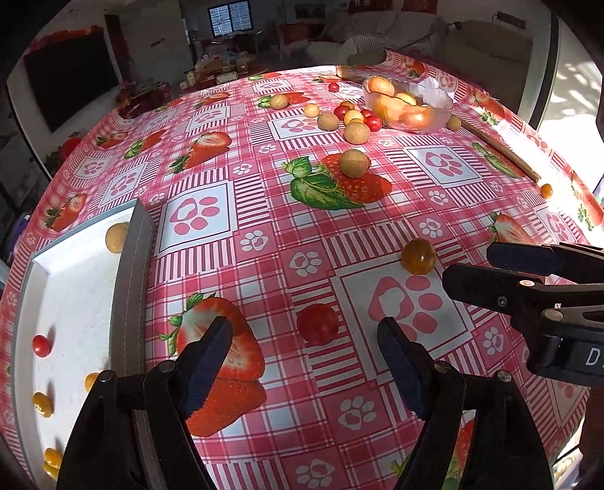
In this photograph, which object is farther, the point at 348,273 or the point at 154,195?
the point at 154,195

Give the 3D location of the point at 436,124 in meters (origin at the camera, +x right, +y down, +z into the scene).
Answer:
(0.159, -0.161, 0.214)

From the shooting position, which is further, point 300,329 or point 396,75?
point 396,75

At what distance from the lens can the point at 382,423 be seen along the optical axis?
3.61 inches

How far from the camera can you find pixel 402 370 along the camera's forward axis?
0.259 feet

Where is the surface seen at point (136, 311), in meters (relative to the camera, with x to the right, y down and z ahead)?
(-0.110, 0.035, 0.121)

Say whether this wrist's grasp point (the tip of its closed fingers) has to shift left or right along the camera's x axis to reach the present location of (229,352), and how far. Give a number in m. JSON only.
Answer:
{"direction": "left", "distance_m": 0.042}

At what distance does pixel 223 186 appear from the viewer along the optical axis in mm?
198

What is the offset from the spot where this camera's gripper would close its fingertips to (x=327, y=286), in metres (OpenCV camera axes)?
(0.014, -0.018, 0.007)

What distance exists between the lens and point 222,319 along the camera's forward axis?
4.17 inches

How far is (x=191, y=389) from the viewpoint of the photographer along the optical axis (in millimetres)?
65

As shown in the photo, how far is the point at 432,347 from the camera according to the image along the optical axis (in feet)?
0.362

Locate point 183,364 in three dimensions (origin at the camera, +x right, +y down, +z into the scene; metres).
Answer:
(-0.045, 0.040, 0.072)

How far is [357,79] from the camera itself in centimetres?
37.8

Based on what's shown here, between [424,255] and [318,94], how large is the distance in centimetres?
35.4

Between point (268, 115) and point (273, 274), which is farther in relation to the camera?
point (268, 115)

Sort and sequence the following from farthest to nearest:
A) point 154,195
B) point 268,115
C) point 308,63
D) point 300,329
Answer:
point 308,63 > point 268,115 > point 154,195 > point 300,329

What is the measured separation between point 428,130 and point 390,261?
0.664ft

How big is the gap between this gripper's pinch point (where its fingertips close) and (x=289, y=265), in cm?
3.5

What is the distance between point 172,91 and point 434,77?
4184 millimetres

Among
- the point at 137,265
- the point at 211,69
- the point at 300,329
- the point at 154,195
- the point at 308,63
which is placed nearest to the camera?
the point at 300,329

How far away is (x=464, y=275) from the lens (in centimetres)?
9.2

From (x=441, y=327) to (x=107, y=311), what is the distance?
0.769 ft

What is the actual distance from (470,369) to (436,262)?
0.247 feet

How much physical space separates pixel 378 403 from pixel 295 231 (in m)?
0.121

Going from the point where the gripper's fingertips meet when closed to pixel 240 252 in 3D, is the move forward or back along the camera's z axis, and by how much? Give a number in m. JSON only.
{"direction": "forward", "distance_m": 0.025}

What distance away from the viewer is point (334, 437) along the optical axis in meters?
0.090
